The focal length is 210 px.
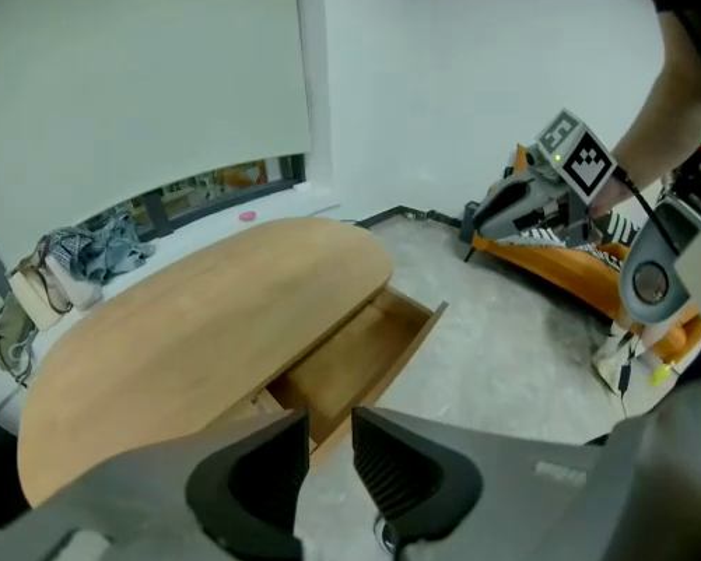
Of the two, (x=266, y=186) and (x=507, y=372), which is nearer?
(x=507, y=372)

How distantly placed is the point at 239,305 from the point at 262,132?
99.2cm

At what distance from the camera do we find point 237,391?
217 millimetres

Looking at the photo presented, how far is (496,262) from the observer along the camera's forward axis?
1.382 meters

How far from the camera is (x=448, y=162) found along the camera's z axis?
157.6 cm

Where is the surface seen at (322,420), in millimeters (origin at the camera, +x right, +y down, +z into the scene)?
(-39, 221, 287)

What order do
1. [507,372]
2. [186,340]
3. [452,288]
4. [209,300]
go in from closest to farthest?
1. [186,340]
2. [209,300]
3. [507,372]
4. [452,288]

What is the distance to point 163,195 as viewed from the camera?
2.465ft

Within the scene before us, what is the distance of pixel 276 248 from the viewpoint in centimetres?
51.4

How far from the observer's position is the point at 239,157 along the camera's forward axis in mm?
868

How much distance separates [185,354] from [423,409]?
68.4 cm

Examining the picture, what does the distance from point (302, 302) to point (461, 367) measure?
2.288ft

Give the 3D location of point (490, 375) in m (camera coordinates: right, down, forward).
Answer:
(0.550, 0.351, 0.700)

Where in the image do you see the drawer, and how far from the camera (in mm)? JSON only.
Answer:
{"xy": [351, 358], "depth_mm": 384}

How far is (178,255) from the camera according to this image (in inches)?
26.35

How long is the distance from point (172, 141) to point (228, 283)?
78.6 cm

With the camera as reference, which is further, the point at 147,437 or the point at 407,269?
the point at 407,269

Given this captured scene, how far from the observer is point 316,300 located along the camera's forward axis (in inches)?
14.27
